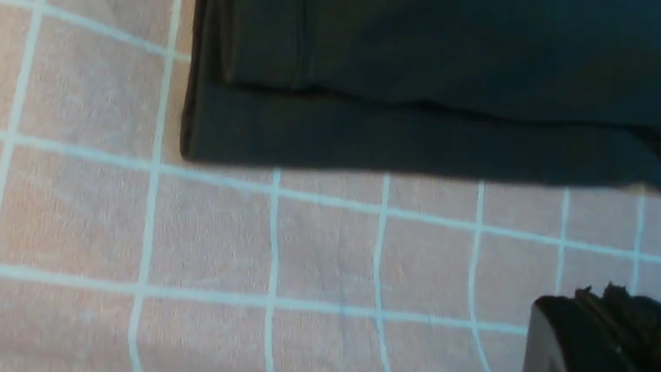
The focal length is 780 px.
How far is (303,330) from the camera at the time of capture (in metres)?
0.294

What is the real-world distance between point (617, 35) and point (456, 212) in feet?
0.341

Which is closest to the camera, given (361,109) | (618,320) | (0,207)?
(618,320)

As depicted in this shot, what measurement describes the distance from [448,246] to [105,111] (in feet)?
0.497

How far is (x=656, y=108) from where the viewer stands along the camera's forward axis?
0.359m

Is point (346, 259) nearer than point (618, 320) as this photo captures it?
No

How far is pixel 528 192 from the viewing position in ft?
1.154

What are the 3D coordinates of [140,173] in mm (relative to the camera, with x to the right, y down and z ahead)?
(-64, -4, 263)

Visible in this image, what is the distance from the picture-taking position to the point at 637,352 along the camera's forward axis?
0.102 m

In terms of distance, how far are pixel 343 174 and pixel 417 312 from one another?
0.066m

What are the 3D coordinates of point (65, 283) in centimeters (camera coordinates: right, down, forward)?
(-8.5, 3.1, 25.0)

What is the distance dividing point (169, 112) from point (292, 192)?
0.182ft

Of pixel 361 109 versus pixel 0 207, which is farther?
pixel 361 109

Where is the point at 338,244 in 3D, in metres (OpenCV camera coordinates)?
(0.003, 0.023, 0.302)

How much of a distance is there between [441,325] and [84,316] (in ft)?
0.479

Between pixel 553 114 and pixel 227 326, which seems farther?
pixel 553 114

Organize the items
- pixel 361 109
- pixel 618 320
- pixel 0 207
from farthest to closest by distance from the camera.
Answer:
pixel 361 109, pixel 0 207, pixel 618 320

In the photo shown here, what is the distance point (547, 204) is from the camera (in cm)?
35.7

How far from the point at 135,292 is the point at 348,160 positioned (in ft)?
0.308

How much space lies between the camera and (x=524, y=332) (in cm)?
34.9

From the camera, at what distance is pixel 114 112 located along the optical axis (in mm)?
258

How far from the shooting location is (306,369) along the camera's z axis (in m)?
0.292

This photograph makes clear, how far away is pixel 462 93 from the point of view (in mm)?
314
